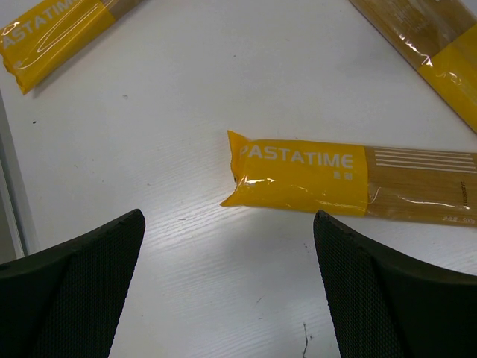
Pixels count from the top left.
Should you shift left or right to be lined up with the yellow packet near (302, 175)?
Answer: right
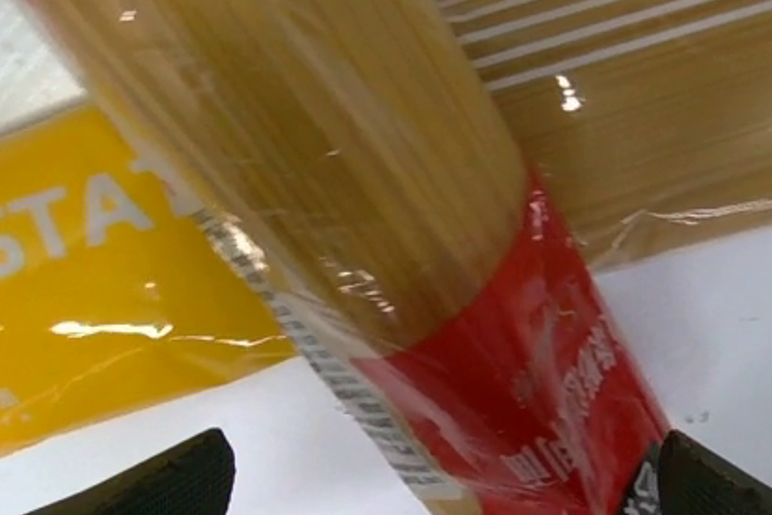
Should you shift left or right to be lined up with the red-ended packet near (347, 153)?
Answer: left
